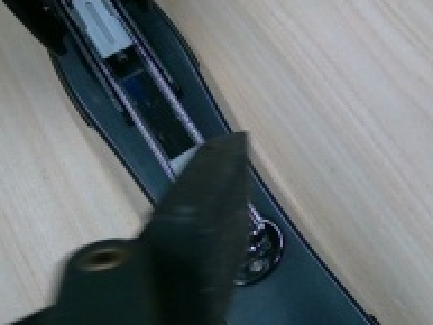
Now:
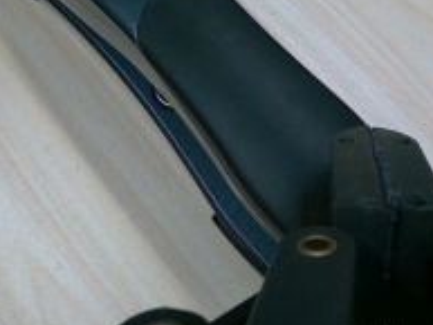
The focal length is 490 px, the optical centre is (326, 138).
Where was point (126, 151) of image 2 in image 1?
hidden
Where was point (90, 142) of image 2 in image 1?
hidden
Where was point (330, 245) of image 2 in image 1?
on the gripper
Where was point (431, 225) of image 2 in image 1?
on the gripper
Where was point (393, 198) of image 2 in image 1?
on the gripper
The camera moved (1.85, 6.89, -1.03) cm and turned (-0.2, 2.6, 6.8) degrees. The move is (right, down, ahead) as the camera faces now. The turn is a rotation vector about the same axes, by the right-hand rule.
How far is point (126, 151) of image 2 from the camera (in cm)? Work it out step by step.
In image 1: hidden, so can't triangulate
Depth by eye ≈ 19.1 cm
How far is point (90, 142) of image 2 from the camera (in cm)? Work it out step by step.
In image 1: hidden, so can't triangulate
Depth by eye ≈ 19.2 cm
